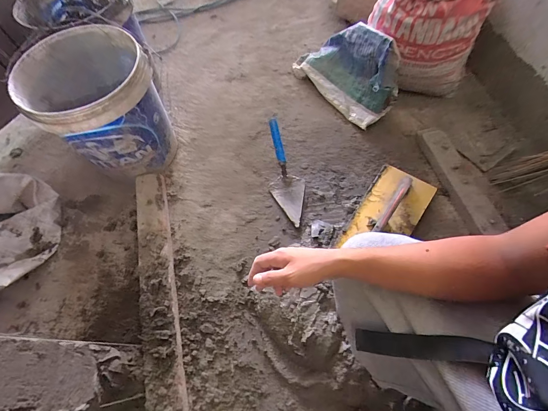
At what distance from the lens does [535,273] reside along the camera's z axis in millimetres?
367

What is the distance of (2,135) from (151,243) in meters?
0.799

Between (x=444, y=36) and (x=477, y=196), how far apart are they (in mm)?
436

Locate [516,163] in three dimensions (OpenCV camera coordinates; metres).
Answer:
(0.635, -0.111, 0.784)

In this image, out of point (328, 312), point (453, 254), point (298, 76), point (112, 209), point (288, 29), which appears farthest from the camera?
point (288, 29)

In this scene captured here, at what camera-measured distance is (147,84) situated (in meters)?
0.730

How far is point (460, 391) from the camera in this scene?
1.179 ft

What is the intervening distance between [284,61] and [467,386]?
3.707 ft

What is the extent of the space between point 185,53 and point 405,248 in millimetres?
1160

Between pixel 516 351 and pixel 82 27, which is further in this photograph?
pixel 82 27

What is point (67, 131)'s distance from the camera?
0.668 m

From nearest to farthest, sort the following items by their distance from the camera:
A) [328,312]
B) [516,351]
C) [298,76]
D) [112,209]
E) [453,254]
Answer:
[516,351] → [453,254] → [328,312] → [112,209] → [298,76]

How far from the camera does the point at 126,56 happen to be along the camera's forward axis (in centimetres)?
81.4

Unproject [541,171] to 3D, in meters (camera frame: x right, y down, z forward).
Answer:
(0.654, -0.084, 0.734)

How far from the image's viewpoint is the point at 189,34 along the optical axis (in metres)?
1.258

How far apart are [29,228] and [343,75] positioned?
3.453 feet

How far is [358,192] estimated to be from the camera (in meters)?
0.871

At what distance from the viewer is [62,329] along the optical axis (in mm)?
745

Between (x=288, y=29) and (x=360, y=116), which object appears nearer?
(x=360, y=116)

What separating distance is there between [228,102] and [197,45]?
36.3cm

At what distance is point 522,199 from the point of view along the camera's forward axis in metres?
0.802

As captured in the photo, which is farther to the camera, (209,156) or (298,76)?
(298,76)

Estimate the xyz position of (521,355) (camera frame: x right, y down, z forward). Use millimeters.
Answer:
(202, 122, 244)
